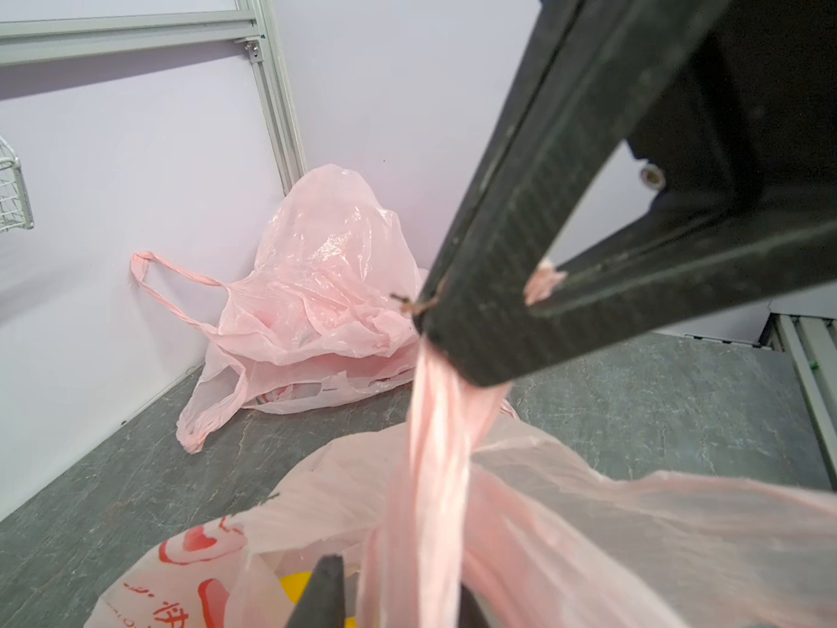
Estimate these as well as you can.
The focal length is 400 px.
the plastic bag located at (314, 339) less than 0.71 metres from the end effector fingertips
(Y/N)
Y

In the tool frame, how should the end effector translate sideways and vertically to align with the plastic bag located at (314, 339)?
0.079 metres left and 0.130 metres down

